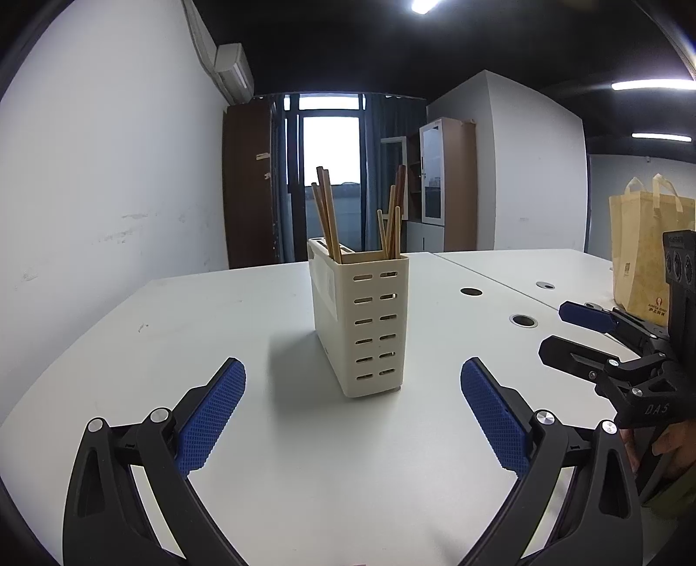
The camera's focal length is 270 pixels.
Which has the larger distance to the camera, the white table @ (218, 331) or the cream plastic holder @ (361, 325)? The white table
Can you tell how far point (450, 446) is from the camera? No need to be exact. 9 in
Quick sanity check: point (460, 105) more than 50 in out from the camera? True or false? True
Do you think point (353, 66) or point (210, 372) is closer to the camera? Point (210, 372)
